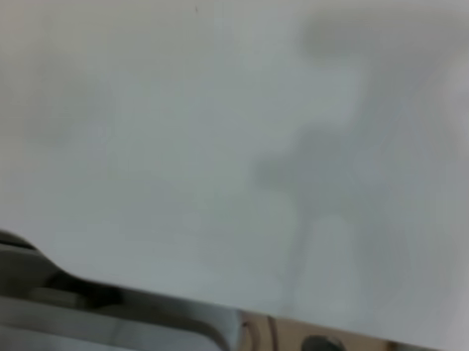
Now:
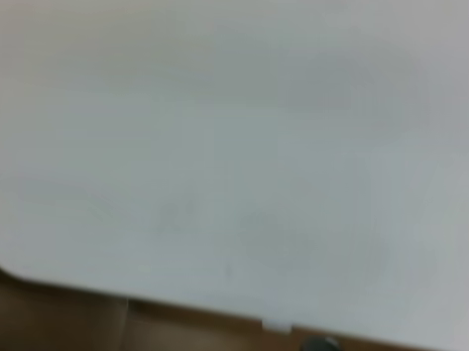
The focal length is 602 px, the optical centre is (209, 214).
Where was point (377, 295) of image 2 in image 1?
[426, 307]
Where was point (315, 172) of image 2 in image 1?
[376, 182]
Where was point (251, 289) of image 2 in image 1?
[299, 296]
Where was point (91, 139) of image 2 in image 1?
[136, 143]
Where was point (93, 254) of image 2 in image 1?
[145, 258]
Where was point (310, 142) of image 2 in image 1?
[374, 149]
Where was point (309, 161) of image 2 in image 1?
[370, 170]
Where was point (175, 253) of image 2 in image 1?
[225, 260]
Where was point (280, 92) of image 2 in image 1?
[344, 91]
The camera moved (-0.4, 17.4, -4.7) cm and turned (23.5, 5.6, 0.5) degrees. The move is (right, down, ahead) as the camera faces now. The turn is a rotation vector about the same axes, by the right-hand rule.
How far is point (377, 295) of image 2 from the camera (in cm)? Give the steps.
Same point in image 1: (426, 307)
Lens distortion: small
With the camera's turn undone = (426, 307) rotated by (-23.5, -5.6, -0.5) degrees = (392, 584)
Disparity in y = 584 − 295 = 289 px
Pixels from centre = 584 − 214 = 370 px
Depth = (focal length × move down − pixels from centre × move ahead) / disparity = (602 × 17.4 − 370 × (-4.7)) / 289 = (10474.8 − (-1739)) / 289 = 12213.8 / 289 = 42.3 cm
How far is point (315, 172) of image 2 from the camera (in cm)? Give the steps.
Same point in image 1: (376, 182)
Lens distortion: small
With the camera's turn undone = (376, 182) rotated by (-23.5, -5.6, -0.5) degrees = (323, 435)
Disparity in y = 435 − 172 = 263 px
Pixels from centre = 435 − 214 = 221 px
Depth = (focal length × move down − pixels from centre × move ahead) / disparity = (602 × 17.4 − 221 × (-4.7)) / 263 = (10474.8 − (-1038.7)) / 263 = 11513.5 / 263 = 43.8 cm
